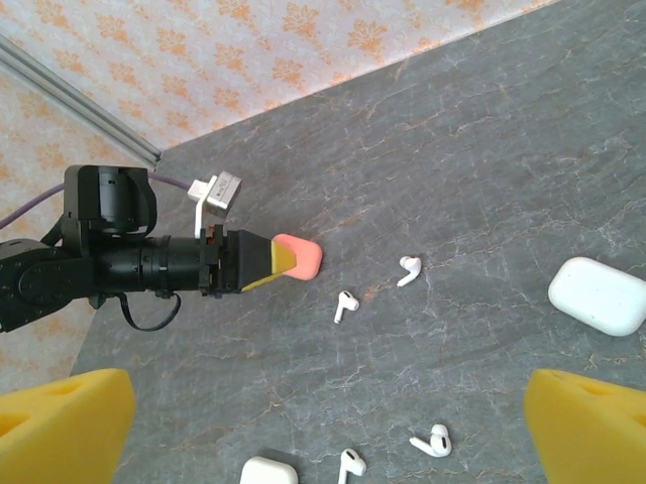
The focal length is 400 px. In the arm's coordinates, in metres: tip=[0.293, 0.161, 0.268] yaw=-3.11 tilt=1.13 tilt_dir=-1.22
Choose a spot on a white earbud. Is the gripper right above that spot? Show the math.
White earbud: at (440, 448)
Spot straight below the gripper: (528, 457)
Offset right in the image ≈ -0.058 m
Offset up in the image ≈ 0.008 m
Image right, in the arm's axes = (cos(yaw), sin(yaw)) = (cos(-3.11), sin(-3.11)) = (-1.000, -0.032)
Image up, in the arm's axes = (-sin(yaw), cos(yaw)) = (0.032, -1.000)
Move = offset right × image right + offset up × image up = -0.058 × (-1.000, -0.032) + 0.008 × (0.032, -1.000) = (0.058, -0.006) m
Goal = tip + move = (0.293, 0.161) + (0.058, -0.006) = (0.351, 0.155) m
Distance to move = √(0.058² + (-0.006)²) = 0.058 m
Lined up (within 0.02 m)? 0.058 ≥ 0.02, so no
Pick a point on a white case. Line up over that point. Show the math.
White case: at (590, 291)
Spot straight below the gripper: (528, 457)
Offset right in the image ≈ 0.071 m
Offset up in the image ≈ 0.099 m
Image right, in the arm's axes = (cos(yaw), sin(yaw)) = (cos(-3.11), sin(-3.11)) = (-1.000, -0.032)
Image up, in the arm's axes = (-sin(yaw), cos(yaw)) = (0.032, -1.000)
Move = offset right × image right + offset up × image up = 0.071 × (-1.000, -0.032) + 0.099 × (0.032, -1.000) = (-0.068, -0.101) m
Goal = tip + move = (0.293, 0.161) + (-0.068, -0.101) = (0.225, 0.060) m
Distance to move = √((-0.068)² + (-0.101)²) = 0.122 m
Lined up before moving (within 0.02 m)? 0.122 ≥ 0.02, so no
